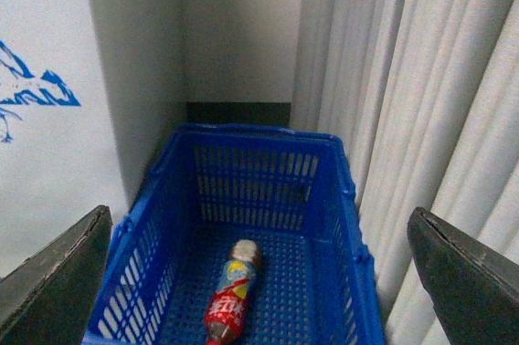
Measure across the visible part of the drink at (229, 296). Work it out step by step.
Actual size ≈ 6.0 cm
Opposite edges: (213, 292), (247, 302)
Size in the image = √((247 - 213)² + (302 - 292)²) = 35 px
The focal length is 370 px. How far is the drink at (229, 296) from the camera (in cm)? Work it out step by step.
Distance = focal length · actual size / size in the image = 370 · 6.0 / 35 = 63.4 cm
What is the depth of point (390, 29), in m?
0.415
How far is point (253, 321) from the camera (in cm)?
64.0
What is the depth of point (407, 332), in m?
0.412
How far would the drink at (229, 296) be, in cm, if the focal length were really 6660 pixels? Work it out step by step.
Distance = focal length · actual size / size in the image = 6660 · 6.0 / 35 = 1141.7 cm
